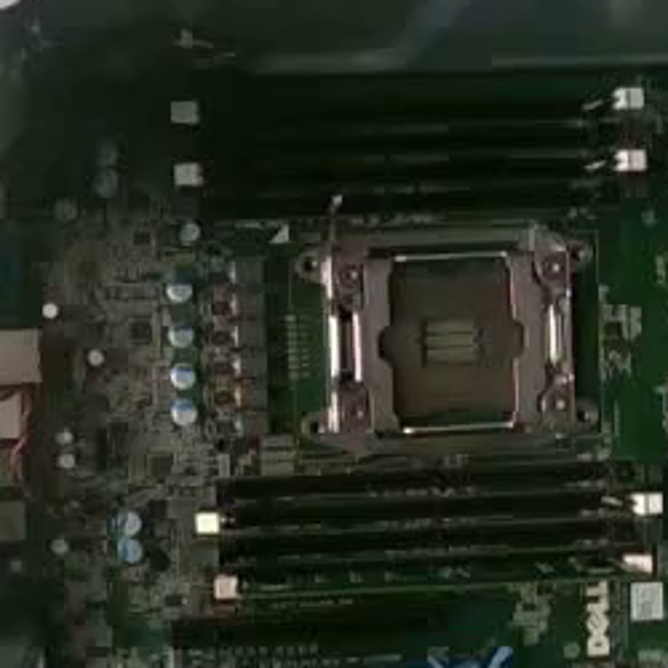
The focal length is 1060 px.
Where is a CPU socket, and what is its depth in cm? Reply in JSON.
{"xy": [450, 321], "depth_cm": 36.0}
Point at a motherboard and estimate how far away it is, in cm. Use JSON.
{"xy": [420, 450], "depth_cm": 36.0}
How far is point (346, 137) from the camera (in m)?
0.358
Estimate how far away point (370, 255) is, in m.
0.358
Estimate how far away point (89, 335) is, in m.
0.358
